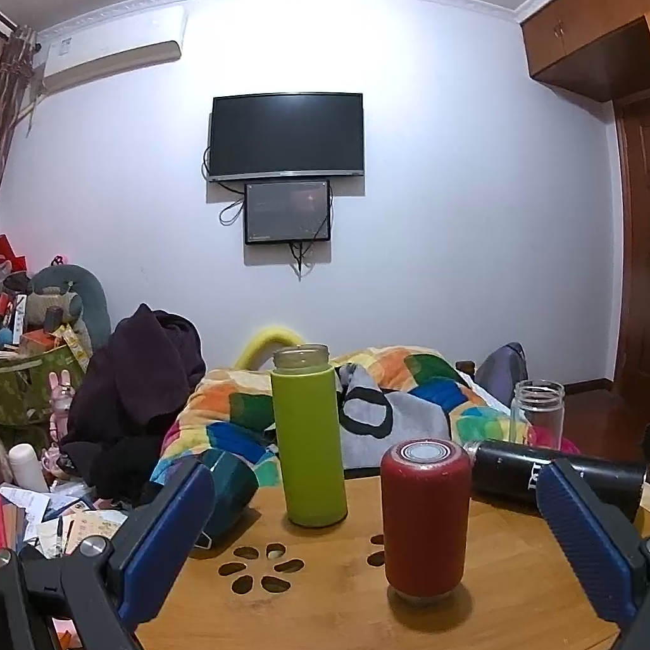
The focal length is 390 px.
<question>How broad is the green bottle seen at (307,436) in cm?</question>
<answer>I'd put it at 6.0 cm.</answer>
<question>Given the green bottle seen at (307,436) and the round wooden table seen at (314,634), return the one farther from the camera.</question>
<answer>My answer is the green bottle.</answer>
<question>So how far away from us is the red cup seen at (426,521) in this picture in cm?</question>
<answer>It's 23.1 cm away.</answer>
